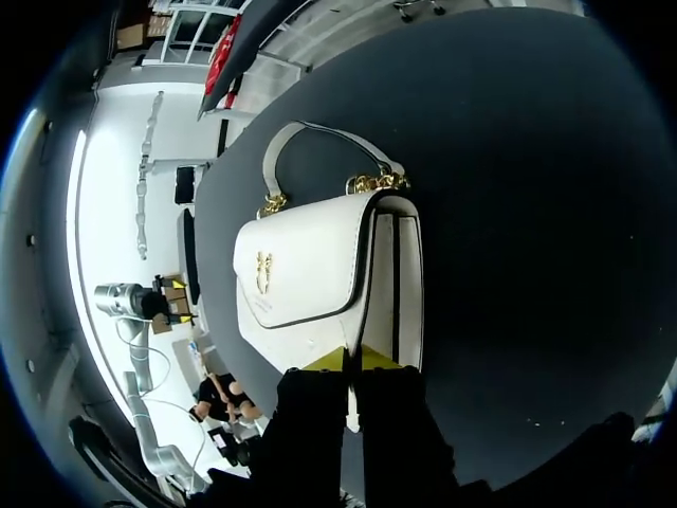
How far back is the spot at (184, 166) relative to the spot at (471, 397), as seen by the camera (centimetres)? Just the number.
=> 121.7
How far back is the spot at (483, 361) relative to the spot at (489, 110), as seen by the camera (centimetres)? Just the number.
=> 2.3
How far back is the spot at (211, 421) relative to the spot at (389, 178), as seen by the camera (centimetres)? Just the number.
=> 259.3
Estimate depth: the spot at (333, 228). (in centimetres) Just the number.
=> 11.3
From the spot at (333, 228), how far is the spot at (489, 110) (centimetres)? Just the number.
=> 11.9
